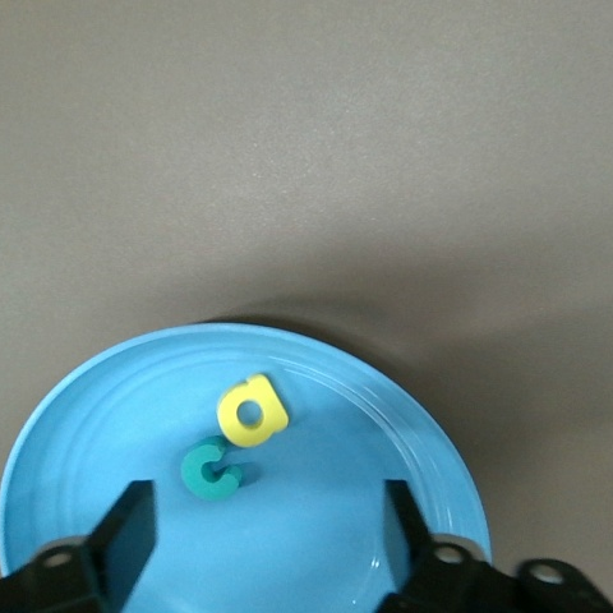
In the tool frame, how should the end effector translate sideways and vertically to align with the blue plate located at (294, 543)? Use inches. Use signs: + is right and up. 0.3, -1.6
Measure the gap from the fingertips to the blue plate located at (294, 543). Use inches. 2.4
